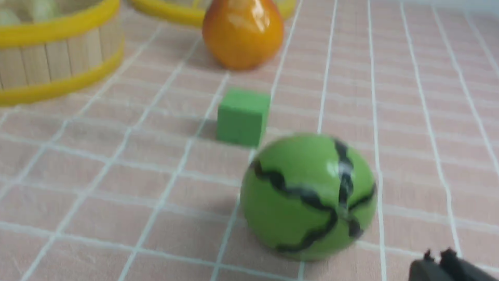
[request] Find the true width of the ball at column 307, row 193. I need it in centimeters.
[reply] 7.0 cm.
